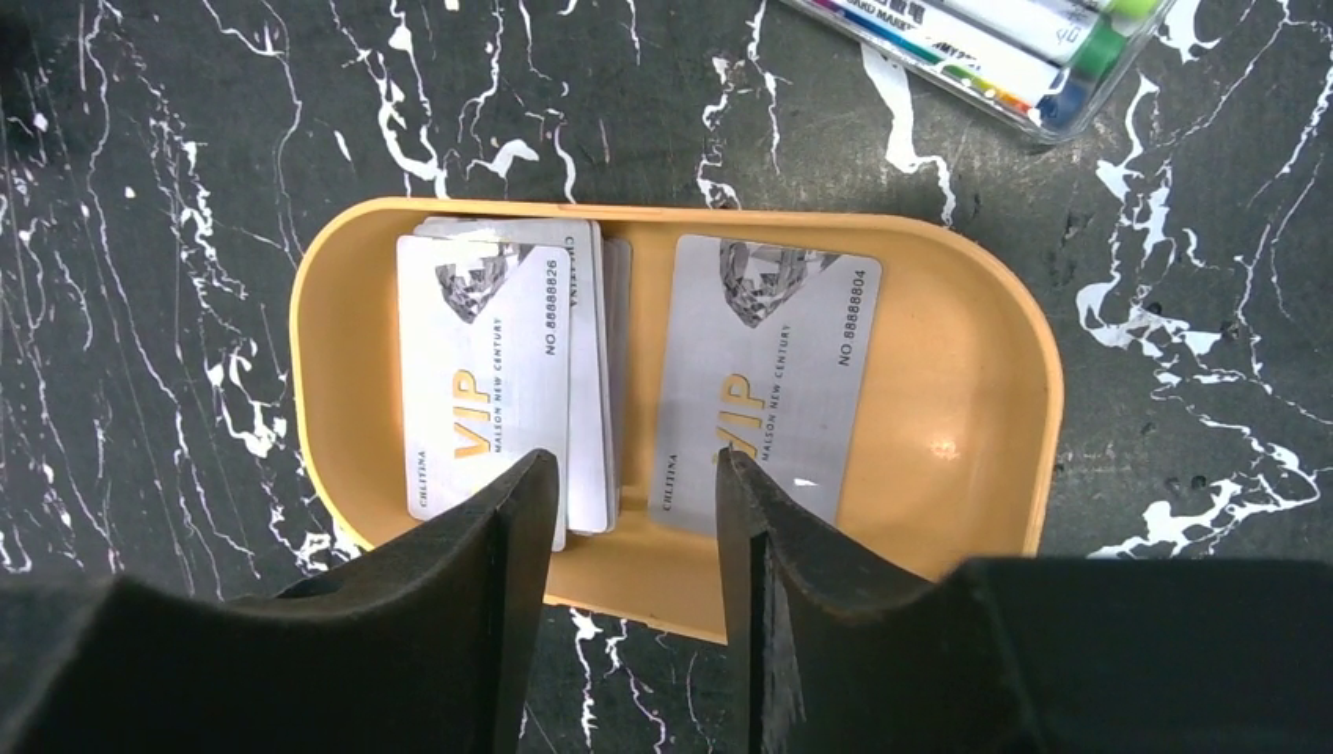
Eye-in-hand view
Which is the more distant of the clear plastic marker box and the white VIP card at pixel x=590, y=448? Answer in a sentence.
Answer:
Between the clear plastic marker box and the white VIP card at pixel x=590, y=448, the greater distance from the camera belongs to the white VIP card.
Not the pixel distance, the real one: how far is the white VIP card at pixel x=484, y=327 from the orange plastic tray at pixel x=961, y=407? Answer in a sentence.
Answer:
The vector from the white VIP card at pixel x=484, y=327 to the orange plastic tray at pixel x=961, y=407 has a length of 4.9 in.
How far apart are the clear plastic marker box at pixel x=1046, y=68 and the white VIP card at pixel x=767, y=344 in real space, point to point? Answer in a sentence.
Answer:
Going straight from the clear plastic marker box at pixel x=1046, y=68 to the white VIP card at pixel x=767, y=344 covers 3.4 in.
